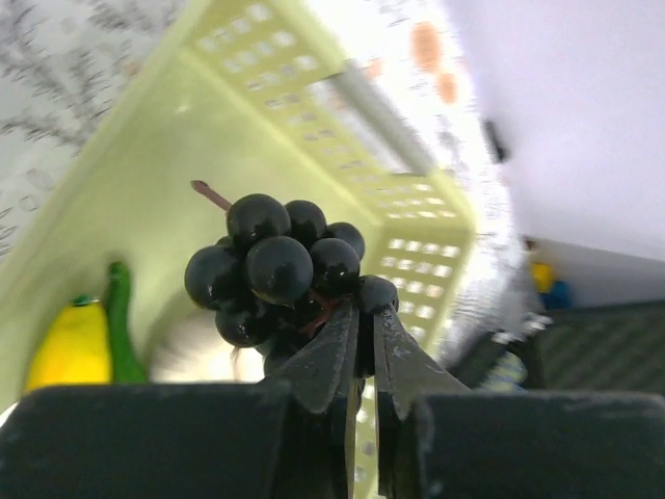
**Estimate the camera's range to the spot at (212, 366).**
24.6 centimetres.

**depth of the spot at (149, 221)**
24.2 centimetres.

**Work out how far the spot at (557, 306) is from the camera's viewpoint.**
52.5 centimetres.

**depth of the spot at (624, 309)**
39.8 centimetres.

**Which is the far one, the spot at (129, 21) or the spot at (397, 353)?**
The spot at (129, 21).

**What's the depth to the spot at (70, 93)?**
21.8 centimetres.

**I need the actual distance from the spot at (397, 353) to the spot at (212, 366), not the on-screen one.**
17.5 centimetres.

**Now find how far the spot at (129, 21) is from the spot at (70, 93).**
4.8 centimetres.

